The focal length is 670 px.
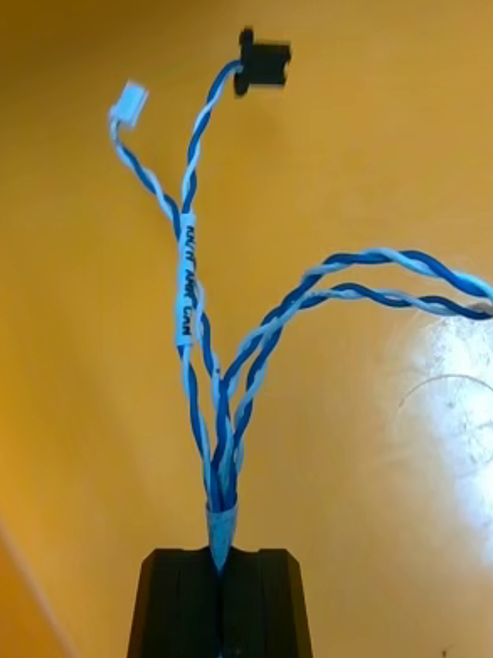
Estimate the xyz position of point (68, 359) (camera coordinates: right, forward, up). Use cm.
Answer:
(-4.8, 18.1, -0.8)

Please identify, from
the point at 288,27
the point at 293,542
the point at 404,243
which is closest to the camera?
the point at 288,27

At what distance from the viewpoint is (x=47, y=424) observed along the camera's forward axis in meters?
0.188

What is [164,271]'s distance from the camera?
0.171m

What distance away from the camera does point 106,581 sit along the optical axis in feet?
0.682

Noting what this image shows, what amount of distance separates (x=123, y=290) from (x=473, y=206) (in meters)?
0.091

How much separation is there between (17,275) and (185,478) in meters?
0.074

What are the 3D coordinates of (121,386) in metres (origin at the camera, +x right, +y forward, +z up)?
(-0.034, 0.184, -0.015)

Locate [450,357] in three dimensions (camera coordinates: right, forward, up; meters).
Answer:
(0.054, 0.180, -0.007)

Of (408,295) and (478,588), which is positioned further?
(478,588)

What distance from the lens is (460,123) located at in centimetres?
15.7

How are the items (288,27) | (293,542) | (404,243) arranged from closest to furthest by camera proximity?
(288,27)
(404,243)
(293,542)

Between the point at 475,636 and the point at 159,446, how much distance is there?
114 millimetres

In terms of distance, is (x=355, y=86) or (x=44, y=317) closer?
(x=355, y=86)

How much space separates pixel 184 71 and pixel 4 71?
4.4cm

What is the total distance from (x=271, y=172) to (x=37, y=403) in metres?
0.090

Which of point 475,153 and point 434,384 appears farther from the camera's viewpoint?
point 434,384

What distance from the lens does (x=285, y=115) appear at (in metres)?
0.156

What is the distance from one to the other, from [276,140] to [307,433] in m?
0.081

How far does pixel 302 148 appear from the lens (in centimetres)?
15.9

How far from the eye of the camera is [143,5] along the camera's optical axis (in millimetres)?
146

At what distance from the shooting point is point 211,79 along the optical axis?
0.153 m

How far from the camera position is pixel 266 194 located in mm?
164
